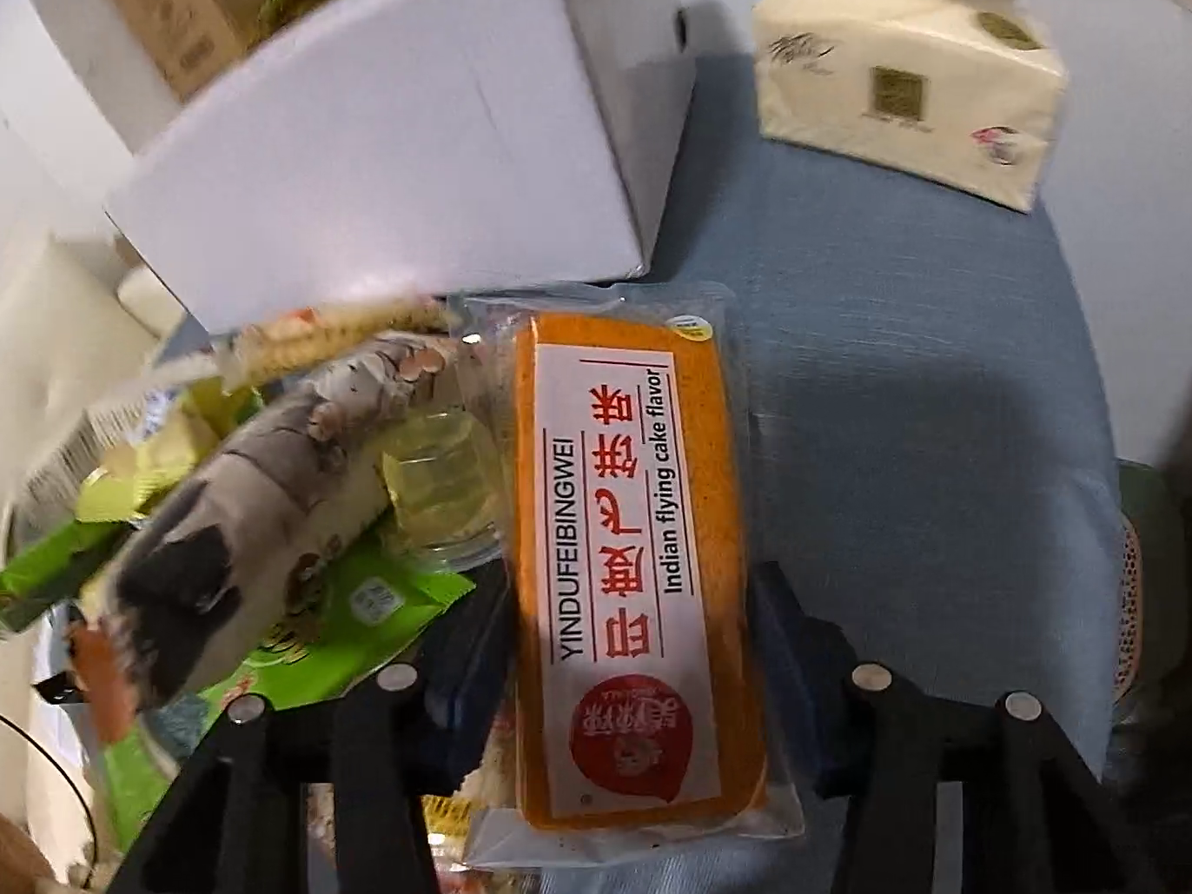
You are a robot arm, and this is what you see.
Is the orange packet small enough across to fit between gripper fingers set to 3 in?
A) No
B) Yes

B) Yes

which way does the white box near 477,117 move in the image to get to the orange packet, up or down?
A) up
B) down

B) down

